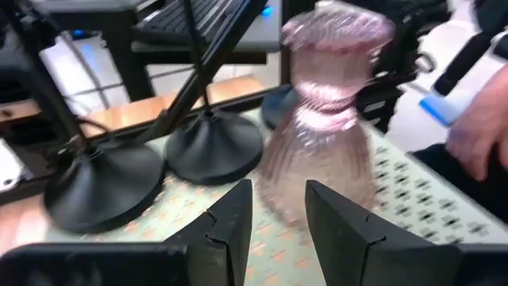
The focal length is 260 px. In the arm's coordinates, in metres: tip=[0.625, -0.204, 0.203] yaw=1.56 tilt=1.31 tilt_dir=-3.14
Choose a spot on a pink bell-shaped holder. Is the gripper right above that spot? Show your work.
Pink bell-shaped holder: pixel (325, 119)
Spot straight below the gripper: (280, 239)
Offset right in the picture ≈ 0.023 m
Offset up in the picture ≈ 0.025 m
Picture right, in the arm's axes = (cos(yaw), sin(yaw)) = (cos(1.56), sin(1.56)) = (0.011, 1.000)
Picture up, in the arm's axes = (-sin(yaw), cos(yaw)) = (-1.000, 0.011)
Move = offset right * picture right + offset up * picture up = 0.023 * (0.011, 1.000) + 0.025 * (-1.000, 0.011) = (-0.025, 0.023) m
New position = tip + move = (0.625, -0.204) + (-0.025, 0.023) = (0.600, -0.181) m
Length of the move = sqrt((-0.025)^2 + 0.023^2) = 0.034 m
Lined up (within 0.02 m)? 0.034 >= 0.02, so no
